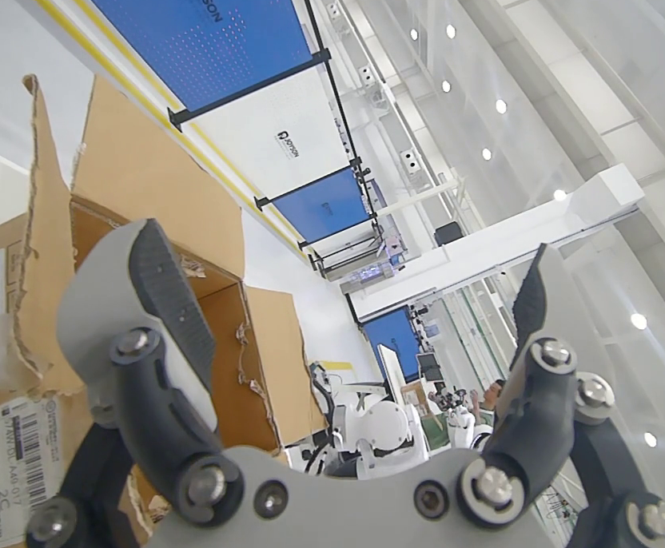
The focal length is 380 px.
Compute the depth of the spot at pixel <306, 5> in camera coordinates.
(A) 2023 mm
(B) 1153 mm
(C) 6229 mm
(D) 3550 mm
A

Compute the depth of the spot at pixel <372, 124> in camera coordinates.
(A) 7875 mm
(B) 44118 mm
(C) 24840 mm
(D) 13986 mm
A

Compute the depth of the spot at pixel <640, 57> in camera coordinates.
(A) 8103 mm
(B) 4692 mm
B

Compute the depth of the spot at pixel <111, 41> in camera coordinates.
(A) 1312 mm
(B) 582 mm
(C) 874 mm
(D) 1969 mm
D

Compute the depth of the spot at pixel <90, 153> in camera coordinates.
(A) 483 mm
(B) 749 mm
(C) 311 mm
C

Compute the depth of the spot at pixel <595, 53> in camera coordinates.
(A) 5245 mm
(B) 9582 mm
A

